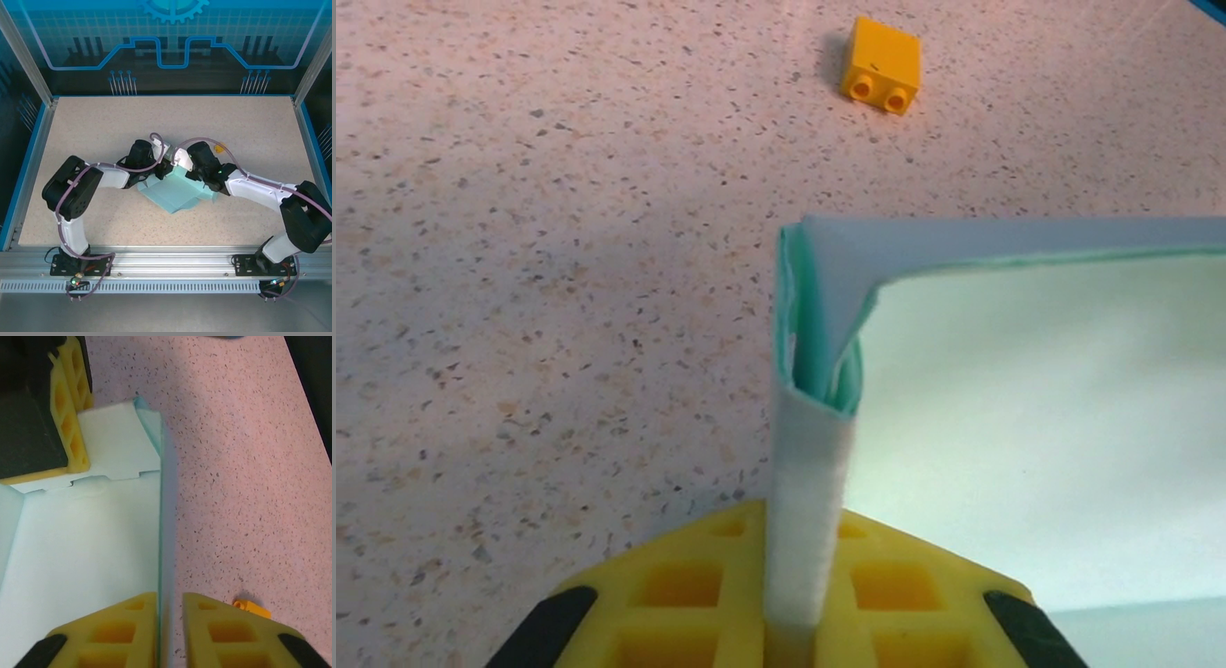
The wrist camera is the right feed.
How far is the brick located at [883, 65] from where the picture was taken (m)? 0.230 m
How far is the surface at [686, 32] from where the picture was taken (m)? 0.227 m
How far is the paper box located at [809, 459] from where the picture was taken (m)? 0.048 m
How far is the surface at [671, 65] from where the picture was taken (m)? 0.214 m
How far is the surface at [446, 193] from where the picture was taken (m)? 0.158 m
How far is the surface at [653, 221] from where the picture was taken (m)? 0.175 m
